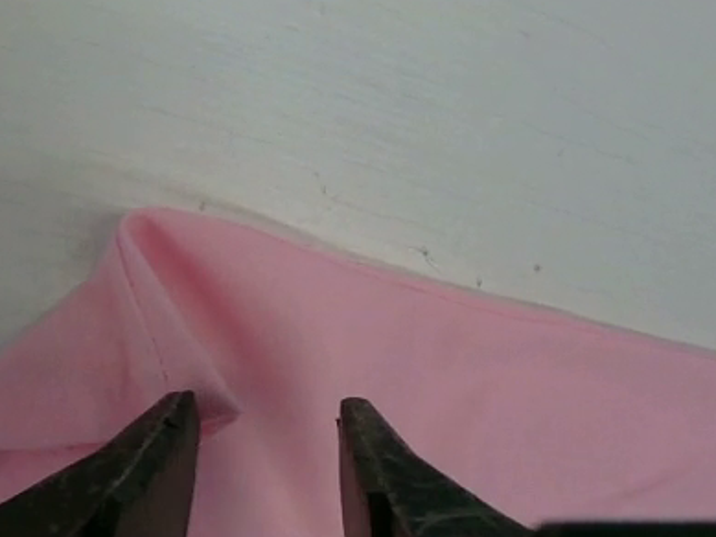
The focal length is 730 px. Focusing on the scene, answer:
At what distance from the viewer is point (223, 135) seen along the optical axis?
18.3 centimetres

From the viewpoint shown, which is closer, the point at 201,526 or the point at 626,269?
the point at 201,526

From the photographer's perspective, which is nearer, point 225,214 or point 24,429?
point 24,429

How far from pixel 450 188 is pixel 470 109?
23 mm

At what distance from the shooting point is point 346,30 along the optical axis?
197mm

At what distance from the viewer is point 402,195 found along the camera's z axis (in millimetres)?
202

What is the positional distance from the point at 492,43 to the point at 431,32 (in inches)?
0.76

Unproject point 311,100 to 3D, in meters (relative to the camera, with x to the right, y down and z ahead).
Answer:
(-0.012, -0.044, 0.193)

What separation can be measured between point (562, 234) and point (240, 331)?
10.3cm

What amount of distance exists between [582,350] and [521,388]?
24mm

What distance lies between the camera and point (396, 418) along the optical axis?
200mm

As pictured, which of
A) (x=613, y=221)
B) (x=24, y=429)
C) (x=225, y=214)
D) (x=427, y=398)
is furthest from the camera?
(x=613, y=221)

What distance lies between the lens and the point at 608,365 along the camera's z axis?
0.23 meters

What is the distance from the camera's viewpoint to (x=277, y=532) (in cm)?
18.5

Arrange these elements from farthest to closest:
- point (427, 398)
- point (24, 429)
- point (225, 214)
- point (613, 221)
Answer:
point (613, 221), point (427, 398), point (225, 214), point (24, 429)

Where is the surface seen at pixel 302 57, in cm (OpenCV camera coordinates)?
(-1.5, -5.4, 19.2)

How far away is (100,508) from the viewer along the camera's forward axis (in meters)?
0.08

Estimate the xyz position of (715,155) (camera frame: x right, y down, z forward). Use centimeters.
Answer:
(11.4, -3.6, 24.5)

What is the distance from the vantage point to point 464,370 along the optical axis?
20.9 centimetres

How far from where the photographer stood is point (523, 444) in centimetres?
21.6

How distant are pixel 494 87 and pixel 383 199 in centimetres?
4.7

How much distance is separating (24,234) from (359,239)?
8.5 centimetres

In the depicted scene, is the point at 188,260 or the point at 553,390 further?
the point at 553,390
